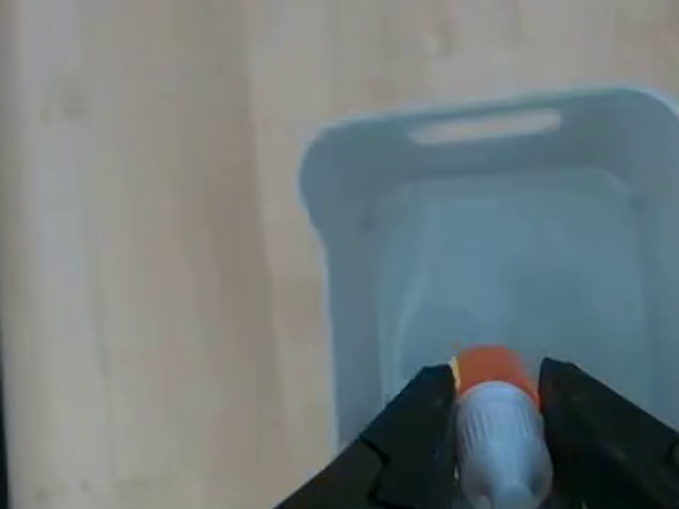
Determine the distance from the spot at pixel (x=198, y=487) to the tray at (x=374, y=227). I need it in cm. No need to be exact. Around 15 centimetres, point to point.
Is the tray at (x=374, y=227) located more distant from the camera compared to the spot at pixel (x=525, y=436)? Yes
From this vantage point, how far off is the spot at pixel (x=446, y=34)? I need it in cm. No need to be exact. 29 centimetres or so.
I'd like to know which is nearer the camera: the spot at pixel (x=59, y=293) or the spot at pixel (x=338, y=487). Going with the spot at pixel (x=338, y=487).
